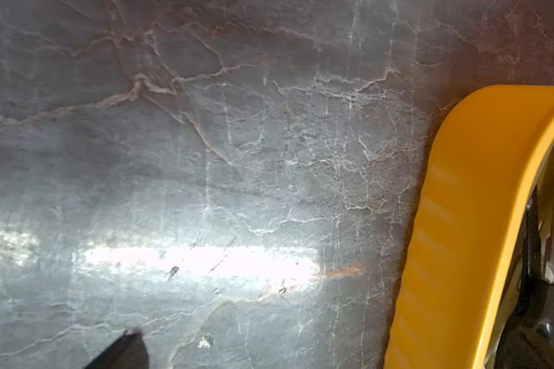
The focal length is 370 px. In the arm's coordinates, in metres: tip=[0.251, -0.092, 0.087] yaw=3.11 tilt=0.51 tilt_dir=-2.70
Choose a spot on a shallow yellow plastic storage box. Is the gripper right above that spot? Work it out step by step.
Shallow yellow plastic storage box: pixel (494, 139)
Where the gripper would land: (246, 221)
Offset right in the picture ≈ 0.094 m
Offset up in the picture ≈ 0.034 m
Picture right, in the arm's axes = (cos(yaw), sin(yaw)) = (cos(3.11), sin(3.11)) = (-1.000, 0.032)
Picture up, in the arm's axes = (-sin(yaw), cos(yaw)) = (-0.032, -1.000)
Move = offset right · picture right + offset up · picture up = 0.094 · (-1.000, 0.032) + 0.034 · (-0.032, -1.000) = (-0.095, -0.031) m
Target = tip + move = (0.251, -0.092) + (-0.095, -0.031) = (0.156, -0.123) m
Distance to move = √((-0.095)² + (-0.031)²) = 0.100 m
Lined up (within 0.02 m)? 0.100 ≥ 0.02, so no
